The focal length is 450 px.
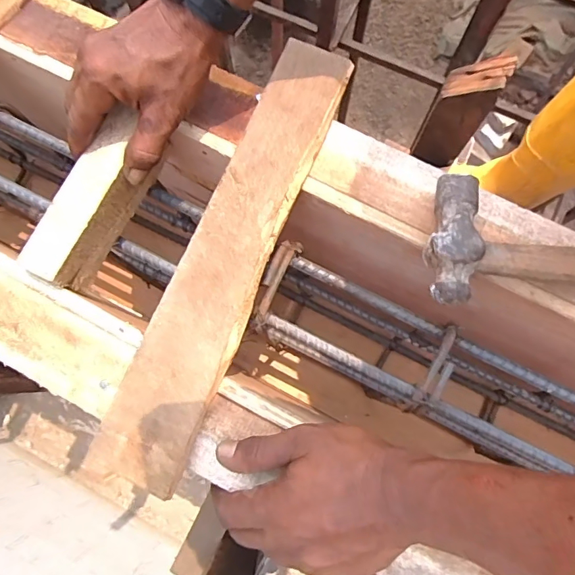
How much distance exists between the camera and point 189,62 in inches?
12.08

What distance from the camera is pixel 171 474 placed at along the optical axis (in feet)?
0.96

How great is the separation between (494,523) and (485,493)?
0.01 meters

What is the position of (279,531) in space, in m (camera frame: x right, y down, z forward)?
(-0.005, 0.154, 0.282)

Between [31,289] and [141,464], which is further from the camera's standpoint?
[31,289]

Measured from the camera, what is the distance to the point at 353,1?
1.96 metres

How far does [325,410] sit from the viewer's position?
1.960 feet

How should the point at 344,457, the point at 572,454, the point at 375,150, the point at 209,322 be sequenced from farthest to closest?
the point at 572,454 > the point at 375,150 > the point at 209,322 > the point at 344,457

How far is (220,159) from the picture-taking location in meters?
0.38

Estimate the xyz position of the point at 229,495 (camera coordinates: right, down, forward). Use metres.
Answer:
(-0.040, 0.141, 0.303)

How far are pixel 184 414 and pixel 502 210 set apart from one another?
0.29m

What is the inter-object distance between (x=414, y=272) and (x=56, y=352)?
0.984 ft

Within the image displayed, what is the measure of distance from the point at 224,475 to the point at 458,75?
524 millimetres

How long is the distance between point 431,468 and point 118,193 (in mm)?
297

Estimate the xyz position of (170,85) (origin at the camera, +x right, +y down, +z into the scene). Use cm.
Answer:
(-8.1, -14.1, 31.0)

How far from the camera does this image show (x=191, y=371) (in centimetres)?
31.1

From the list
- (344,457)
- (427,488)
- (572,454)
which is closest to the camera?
(427,488)

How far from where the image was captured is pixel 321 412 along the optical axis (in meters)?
0.60

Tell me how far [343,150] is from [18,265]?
272 mm

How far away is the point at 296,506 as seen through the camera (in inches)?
10.94

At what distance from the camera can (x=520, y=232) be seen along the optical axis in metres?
0.35

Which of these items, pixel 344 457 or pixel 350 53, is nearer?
pixel 344 457
